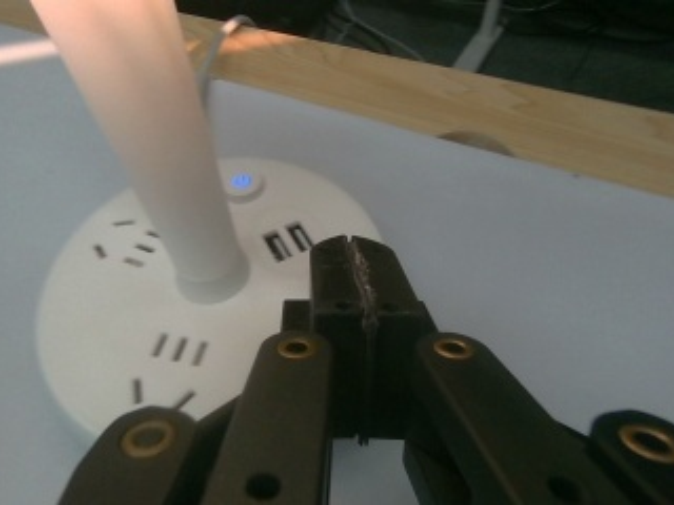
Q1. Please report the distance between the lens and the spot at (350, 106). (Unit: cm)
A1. Its depth is about 28.9cm.

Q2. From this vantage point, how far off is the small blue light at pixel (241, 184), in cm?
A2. It's roughly 16.8cm from the lens.

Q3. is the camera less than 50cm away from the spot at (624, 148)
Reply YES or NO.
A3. YES

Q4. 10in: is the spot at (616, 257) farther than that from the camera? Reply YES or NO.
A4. NO

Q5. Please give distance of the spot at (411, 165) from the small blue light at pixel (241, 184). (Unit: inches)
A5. roughly 3.6in

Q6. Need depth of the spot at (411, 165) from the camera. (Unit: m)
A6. Around 0.223m.

